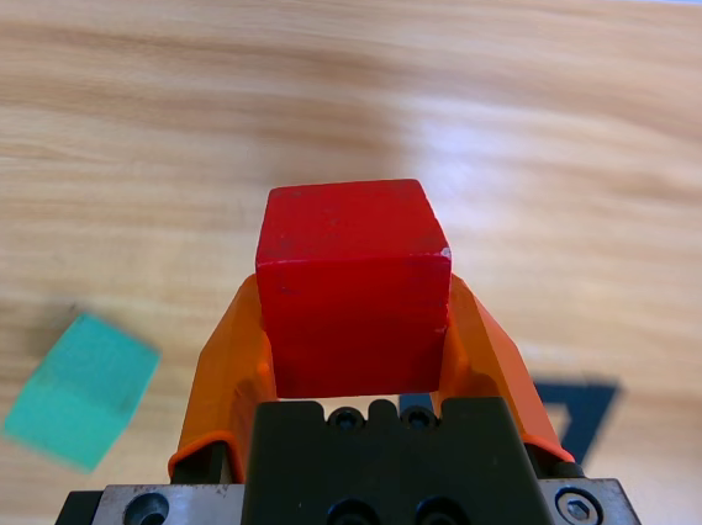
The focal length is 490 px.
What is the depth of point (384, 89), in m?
0.163
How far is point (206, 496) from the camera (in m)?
0.076
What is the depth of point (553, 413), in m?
0.231
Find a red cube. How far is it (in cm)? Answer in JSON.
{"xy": [352, 281], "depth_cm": 10.5}
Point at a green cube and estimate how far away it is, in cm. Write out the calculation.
Position in the image: (82, 390)
Edge pixels: (37, 368), (130, 419)
Apparent size = sqrt((130 - 37)^2 + (419 - 368)^2) = 106 px
Real size ≈ 3.9 cm
Distance = focal length * real size / apparent size = 490 * 3.9 / 106 = 18.0 cm
